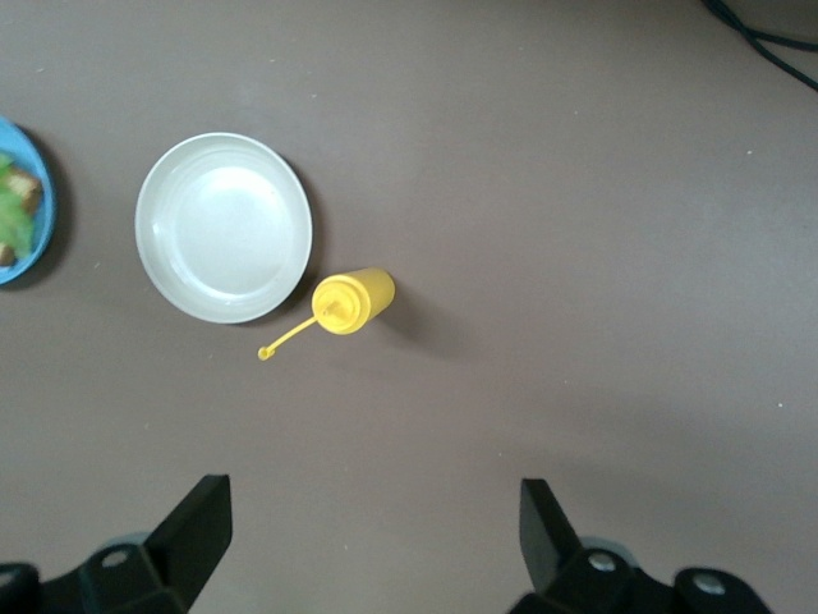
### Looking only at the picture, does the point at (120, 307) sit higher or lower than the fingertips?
Higher

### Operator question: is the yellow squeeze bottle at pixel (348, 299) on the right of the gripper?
No

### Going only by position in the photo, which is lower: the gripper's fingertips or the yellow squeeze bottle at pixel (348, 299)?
The gripper's fingertips

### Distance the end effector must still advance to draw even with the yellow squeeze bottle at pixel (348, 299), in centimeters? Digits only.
22.4

